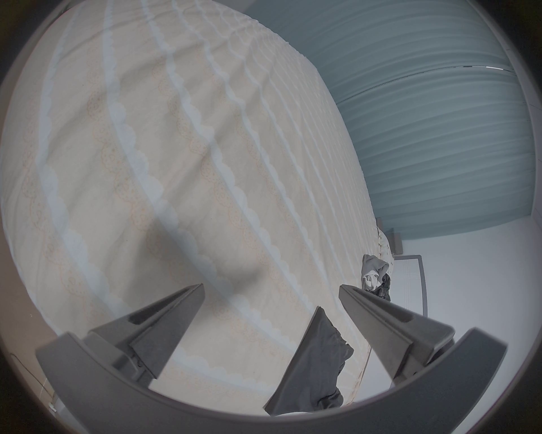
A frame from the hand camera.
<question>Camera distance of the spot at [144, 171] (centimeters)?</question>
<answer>About 9.6 cm</answer>
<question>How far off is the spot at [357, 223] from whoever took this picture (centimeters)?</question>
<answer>About 57.6 cm</answer>
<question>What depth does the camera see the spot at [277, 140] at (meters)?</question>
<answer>About 0.233 m</answer>
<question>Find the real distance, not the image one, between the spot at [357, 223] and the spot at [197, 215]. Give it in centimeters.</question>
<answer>About 63.1 cm</answer>
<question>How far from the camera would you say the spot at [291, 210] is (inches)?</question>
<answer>About 9.1 in</answer>
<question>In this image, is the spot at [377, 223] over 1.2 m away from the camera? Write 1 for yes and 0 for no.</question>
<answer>1</answer>
